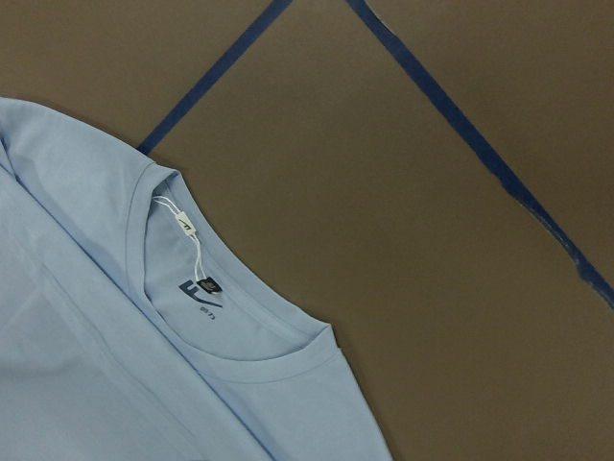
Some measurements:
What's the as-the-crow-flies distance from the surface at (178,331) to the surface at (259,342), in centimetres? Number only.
6.7
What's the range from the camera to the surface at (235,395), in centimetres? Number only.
33.5
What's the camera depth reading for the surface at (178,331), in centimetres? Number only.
34.4
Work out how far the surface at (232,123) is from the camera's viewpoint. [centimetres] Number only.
31.6
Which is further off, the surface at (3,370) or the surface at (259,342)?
surface at (3,370)
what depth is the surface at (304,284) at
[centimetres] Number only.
31.3
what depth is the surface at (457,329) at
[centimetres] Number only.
28.8
